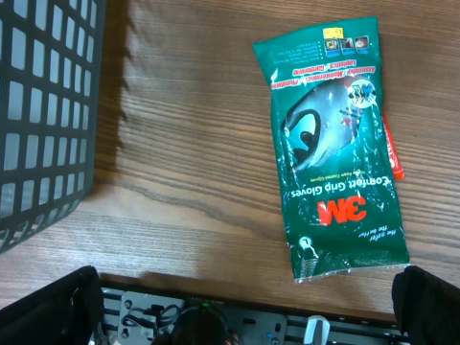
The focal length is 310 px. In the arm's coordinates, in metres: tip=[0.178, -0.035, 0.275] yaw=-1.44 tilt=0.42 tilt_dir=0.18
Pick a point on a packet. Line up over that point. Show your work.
Packet: at (319, 61)
Spot straight below the gripper: (256, 190)
Gap right in the picture ≈ 0.067 m
Gap up in the picture ≈ 0.147 m
Picture right, in the arm's axes = (cos(yaw), sin(yaw)) = (cos(-1.44), sin(-1.44)) = (0.130, -0.991)
Picture up, in the arm's axes = (-sin(yaw), cos(yaw)) = (0.991, 0.130)
Move = gap right × picture right + gap up × picture up = 0.067 × (0.130, -0.991) + 0.147 × (0.991, 0.130) = (0.154, -0.047) m
Target = tip + move = (0.178, -0.035) + (0.154, -0.047) = (0.332, -0.082) m
Length of the move = √(0.154² + (-0.047)²) = 0.161 m
Lined up already (within 0.02 m)? 0.161 ≥ 0.02, so no
